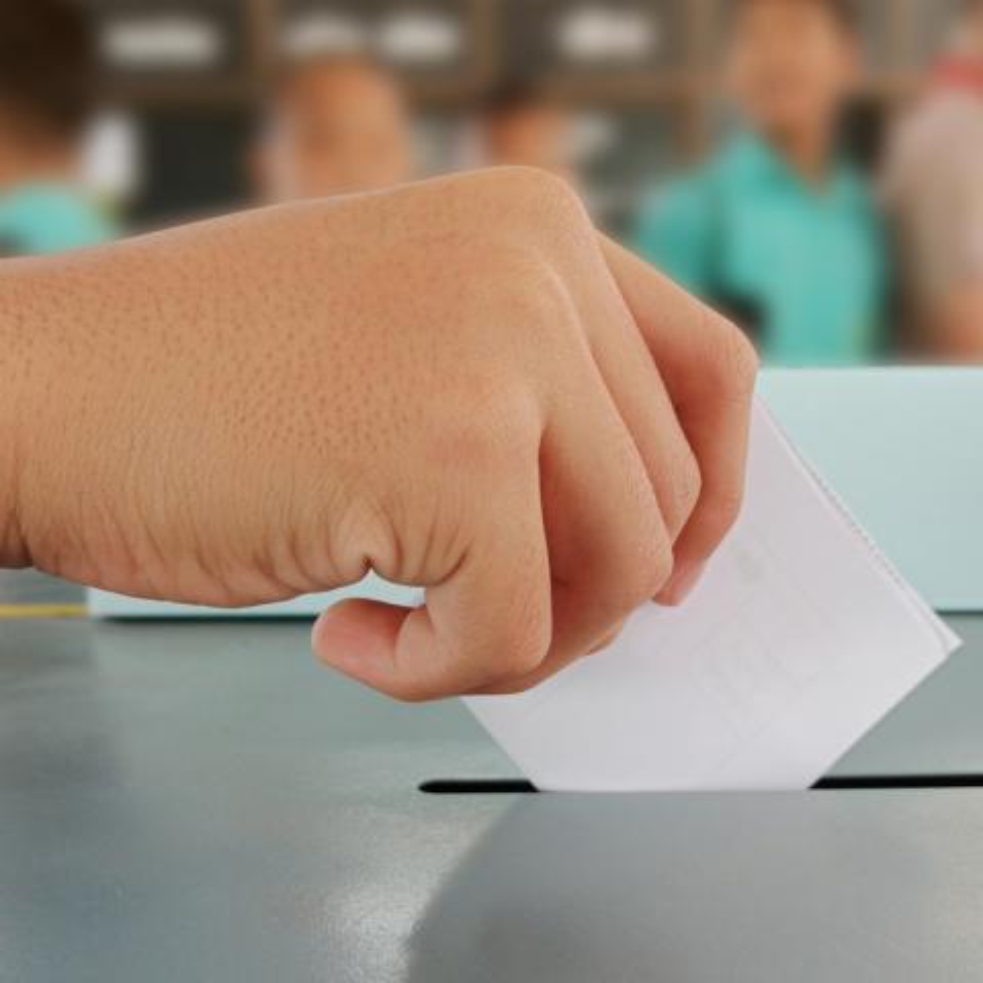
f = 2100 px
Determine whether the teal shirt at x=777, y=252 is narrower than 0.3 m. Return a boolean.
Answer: False
